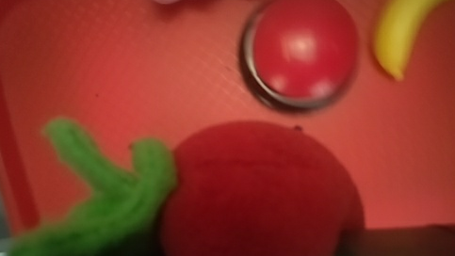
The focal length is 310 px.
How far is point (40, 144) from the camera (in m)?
0.225
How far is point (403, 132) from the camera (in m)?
0.238
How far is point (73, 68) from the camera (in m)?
0.217
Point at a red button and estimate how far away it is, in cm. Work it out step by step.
Position in the image: (301, 43)
Edges: (244, 49), (357, 49)
Size in the image = 357 - 244 = 113 px
Physical size ≈ 7.5 cm
Distance = focal length × physical size / size in the image = 310 × 7.5 / 113 = 20.6 cm
